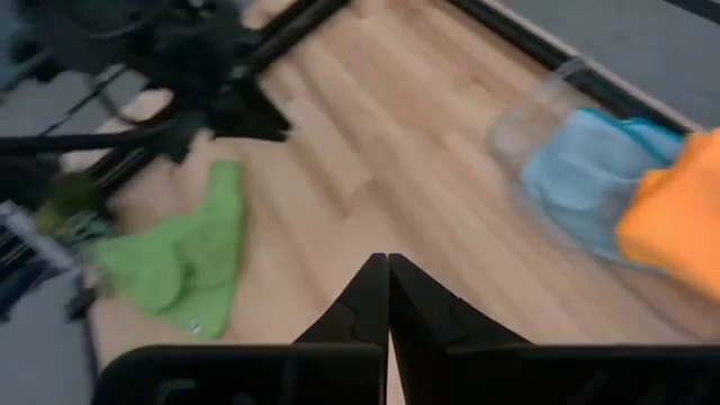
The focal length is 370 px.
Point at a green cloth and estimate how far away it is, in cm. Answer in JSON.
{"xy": [169, 264], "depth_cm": 48.6}
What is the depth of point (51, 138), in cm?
54.3
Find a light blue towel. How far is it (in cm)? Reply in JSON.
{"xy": [583, 170], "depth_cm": 36.4}
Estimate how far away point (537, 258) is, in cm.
38.0
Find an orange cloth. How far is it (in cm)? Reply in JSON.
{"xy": [668, 225], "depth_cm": 29.7}
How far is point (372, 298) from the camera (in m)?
0.075
